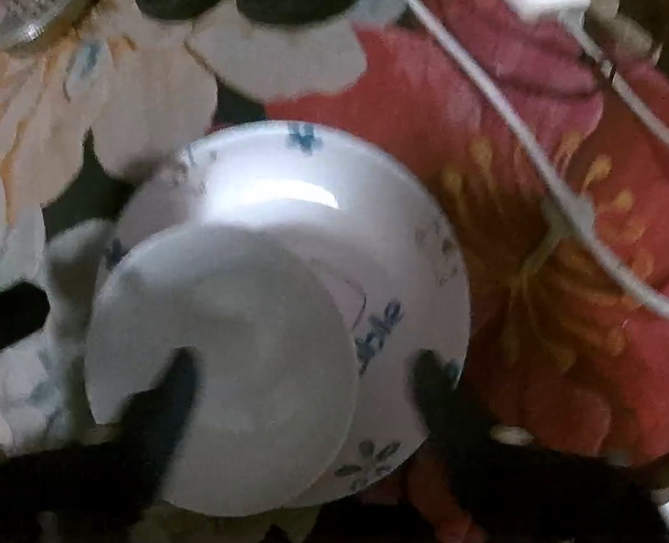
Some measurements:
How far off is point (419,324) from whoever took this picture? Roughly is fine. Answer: 0.18m
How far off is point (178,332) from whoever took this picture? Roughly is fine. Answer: 0.16m
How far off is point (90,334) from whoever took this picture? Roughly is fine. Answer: 0.14m
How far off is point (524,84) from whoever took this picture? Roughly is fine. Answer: 0.25m
